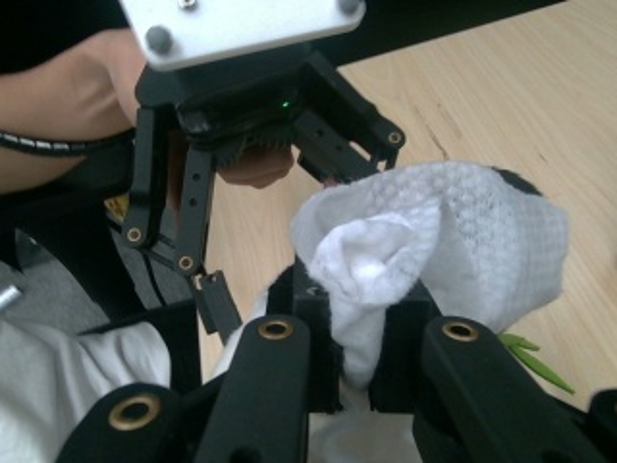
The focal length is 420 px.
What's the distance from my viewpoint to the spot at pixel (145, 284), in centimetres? 120.2cm
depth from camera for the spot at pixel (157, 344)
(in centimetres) 43.7cm
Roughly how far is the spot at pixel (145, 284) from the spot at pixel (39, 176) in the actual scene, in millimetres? 917mm
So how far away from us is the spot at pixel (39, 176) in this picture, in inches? 13.5in
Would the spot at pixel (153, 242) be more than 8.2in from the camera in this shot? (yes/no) no
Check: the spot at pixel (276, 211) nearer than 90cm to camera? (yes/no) yes
